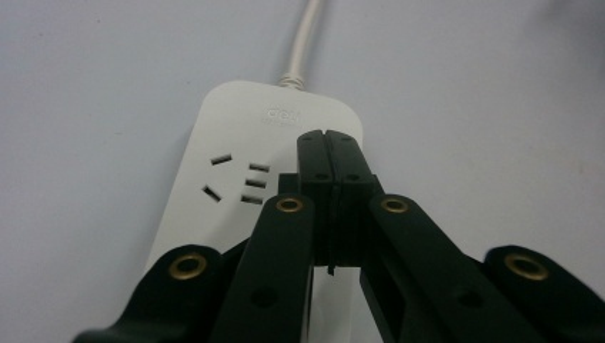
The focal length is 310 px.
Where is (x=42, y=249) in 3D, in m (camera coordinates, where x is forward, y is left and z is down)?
(0.122, 0.104, 0.031)

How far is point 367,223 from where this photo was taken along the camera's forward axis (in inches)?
3.04

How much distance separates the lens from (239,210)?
0.109 metres

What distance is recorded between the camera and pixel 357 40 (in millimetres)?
199

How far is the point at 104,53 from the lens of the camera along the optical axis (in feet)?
0.548

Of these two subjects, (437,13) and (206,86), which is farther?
(437,13)

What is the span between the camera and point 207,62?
0.174 meters

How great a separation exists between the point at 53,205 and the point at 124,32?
0.342 ft

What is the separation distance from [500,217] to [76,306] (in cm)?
19.3

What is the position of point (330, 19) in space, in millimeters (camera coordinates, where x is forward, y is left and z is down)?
(205, -18, -101)

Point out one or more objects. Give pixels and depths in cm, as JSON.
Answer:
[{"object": "strip", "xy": [236, 177], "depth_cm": 11.4}]

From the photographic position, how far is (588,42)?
0.229 m

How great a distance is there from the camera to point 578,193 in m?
0.171

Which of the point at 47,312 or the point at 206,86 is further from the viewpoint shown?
the point at 206,86

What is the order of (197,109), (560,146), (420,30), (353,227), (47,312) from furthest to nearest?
(420,30), (560,146), (197,109), (47,312), (353,227)

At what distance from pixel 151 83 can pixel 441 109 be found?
16.4 cm

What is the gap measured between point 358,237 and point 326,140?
36 mm

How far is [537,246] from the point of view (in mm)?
154
